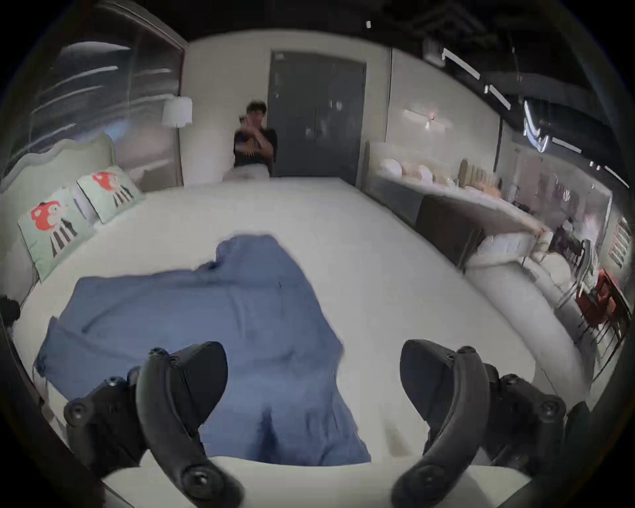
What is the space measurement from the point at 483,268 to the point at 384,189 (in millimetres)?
1470

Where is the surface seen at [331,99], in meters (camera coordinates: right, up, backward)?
(0.206, 2.341, -2.185)

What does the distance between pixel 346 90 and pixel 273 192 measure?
2.598m

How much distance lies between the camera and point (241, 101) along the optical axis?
6.309ft

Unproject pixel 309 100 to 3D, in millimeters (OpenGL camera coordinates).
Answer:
(-113, 2263, -2152)

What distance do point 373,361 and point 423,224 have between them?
164.7 cm

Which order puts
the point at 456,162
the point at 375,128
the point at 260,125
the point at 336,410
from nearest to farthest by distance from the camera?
the point at 336,410, the point at 260,125, the point at 375,128, the point at 456,162

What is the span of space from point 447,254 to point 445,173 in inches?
118.83

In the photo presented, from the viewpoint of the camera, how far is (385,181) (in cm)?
214.0

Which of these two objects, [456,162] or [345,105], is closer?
[345,105]

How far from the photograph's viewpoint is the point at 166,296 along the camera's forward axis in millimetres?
264

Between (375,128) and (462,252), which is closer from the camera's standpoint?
(462,252)

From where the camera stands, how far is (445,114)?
2.450 meters

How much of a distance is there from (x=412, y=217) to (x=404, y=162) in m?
1.605

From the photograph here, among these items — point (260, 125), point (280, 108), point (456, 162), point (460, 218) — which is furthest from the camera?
point (456, 162)

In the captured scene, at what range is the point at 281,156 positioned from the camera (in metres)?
2.549

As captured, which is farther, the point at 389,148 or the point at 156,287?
the point at 389,148

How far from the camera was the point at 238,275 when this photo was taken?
0.345 m

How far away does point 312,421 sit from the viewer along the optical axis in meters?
0.146

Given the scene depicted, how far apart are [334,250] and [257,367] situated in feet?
1.058

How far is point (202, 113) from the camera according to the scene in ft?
6.052

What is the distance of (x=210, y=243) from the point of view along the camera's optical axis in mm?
446

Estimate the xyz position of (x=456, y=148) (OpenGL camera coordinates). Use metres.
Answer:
(2.957, 2.272, -2.867)
